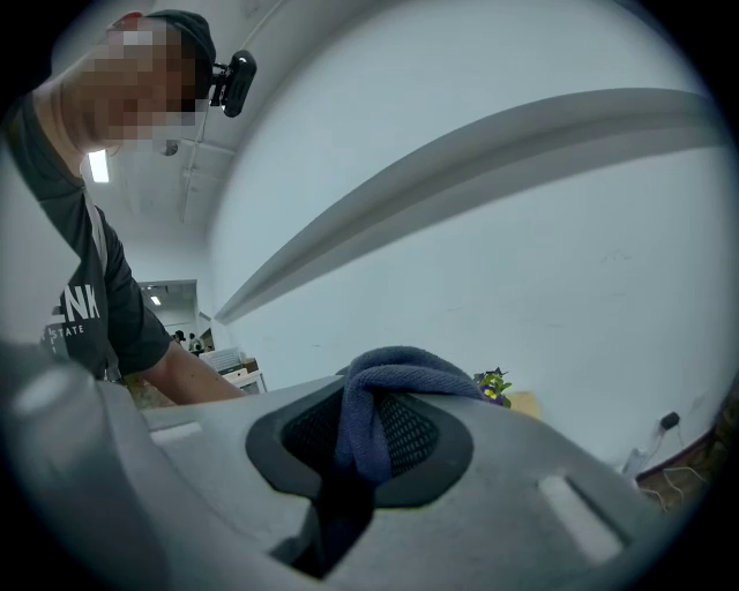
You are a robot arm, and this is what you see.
Q1. Tell me the distance from the camera to the surface at (312, 174). In meters, please. A rough figure will do. Leave out the unit.
A1. 0.59

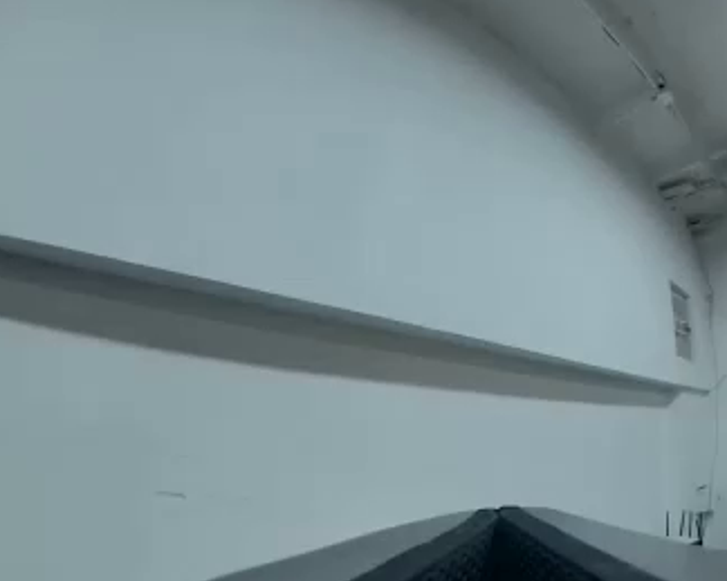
Q2. Tell me the distance from the camera to the surface at (654, 402). In meters, please. A rough figure will do. Leave out the unit.
A2. 1.51

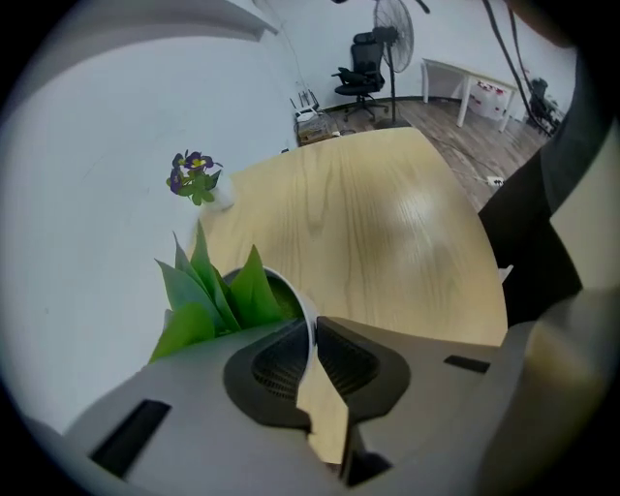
Q3. Tell me the distance from the camera to the surface at (299, 276). In meters, please. A rough figure will do. Leave out the unit.
A3. 0.21

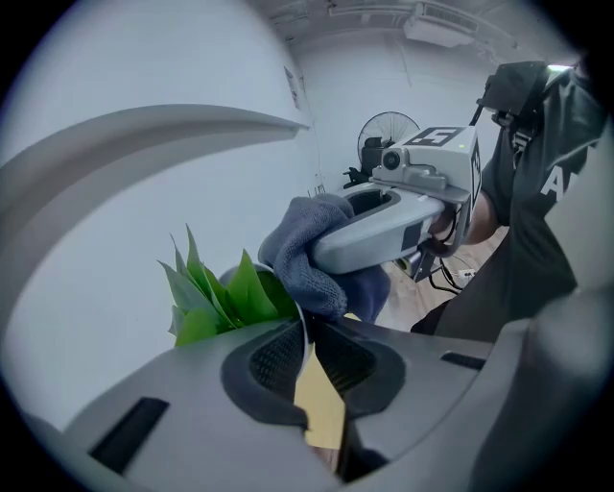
Q4. Tell me the distance from the camera to the surface at (377, 332). In meters, please. A rough figure will do. Leave out the unit.
A4. 0.07

